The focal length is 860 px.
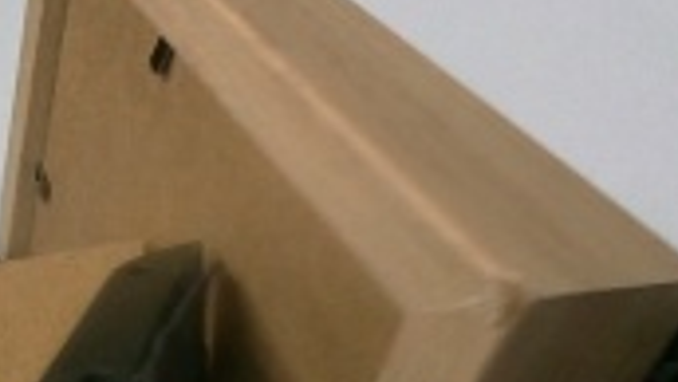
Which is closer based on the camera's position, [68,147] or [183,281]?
[183,281]

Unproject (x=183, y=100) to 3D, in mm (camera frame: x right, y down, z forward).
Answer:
(-18, -11, 102)

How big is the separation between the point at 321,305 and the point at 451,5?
20.3 cm

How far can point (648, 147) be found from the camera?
212 mm

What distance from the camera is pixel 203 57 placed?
0.090 meters

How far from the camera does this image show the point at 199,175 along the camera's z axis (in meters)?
0.099

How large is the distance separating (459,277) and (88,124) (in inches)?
3.59

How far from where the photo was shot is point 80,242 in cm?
14.4

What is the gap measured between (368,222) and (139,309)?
28 millimetres

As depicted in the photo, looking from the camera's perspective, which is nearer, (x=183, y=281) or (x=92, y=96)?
(x=183, y=281)

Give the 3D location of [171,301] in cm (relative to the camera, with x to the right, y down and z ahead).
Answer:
(-1.7, 1.1, 8.5)

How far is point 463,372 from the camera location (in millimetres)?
60

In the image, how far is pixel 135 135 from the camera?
0.385ft

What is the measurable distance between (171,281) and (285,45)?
2.7 cm

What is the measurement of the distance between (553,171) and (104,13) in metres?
0.075

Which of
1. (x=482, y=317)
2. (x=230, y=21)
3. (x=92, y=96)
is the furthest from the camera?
(x=92, y=96)

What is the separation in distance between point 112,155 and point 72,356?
5.8cm

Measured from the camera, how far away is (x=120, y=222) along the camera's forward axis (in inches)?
4.95

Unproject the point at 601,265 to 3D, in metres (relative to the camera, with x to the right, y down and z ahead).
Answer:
(0.020, 0.006, 0.066)

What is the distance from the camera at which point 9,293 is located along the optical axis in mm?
110

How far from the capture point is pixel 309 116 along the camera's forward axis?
0.076m

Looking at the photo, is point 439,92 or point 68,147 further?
point 68,147

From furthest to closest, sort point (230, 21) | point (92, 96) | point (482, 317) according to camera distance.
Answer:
1. point (92, 96)
2. point (230, 21)
3. point (482, 317)
